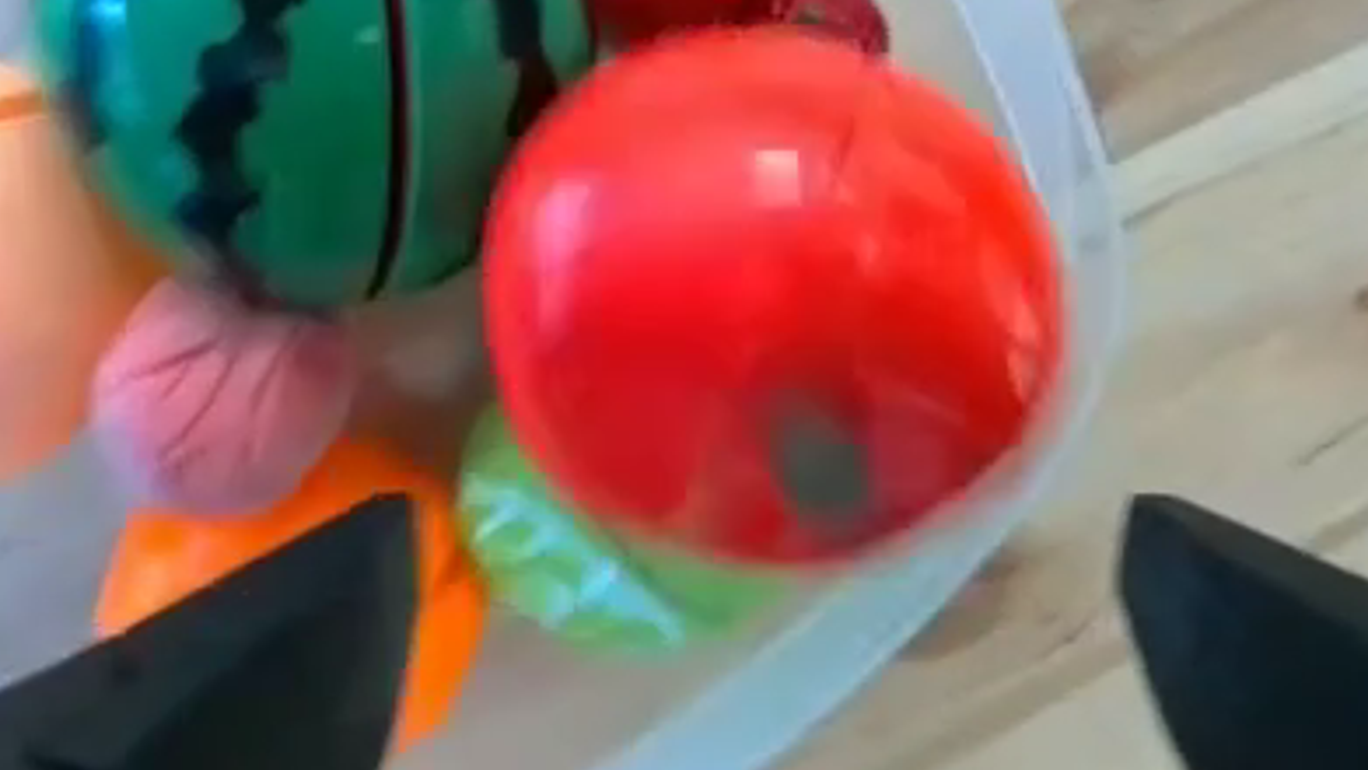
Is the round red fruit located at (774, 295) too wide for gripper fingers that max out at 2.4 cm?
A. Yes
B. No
A
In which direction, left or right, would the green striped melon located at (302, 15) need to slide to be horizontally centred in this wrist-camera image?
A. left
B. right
B
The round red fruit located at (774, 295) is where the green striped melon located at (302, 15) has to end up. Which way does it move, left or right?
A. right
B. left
A
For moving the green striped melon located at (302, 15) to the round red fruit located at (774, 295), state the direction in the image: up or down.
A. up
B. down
B
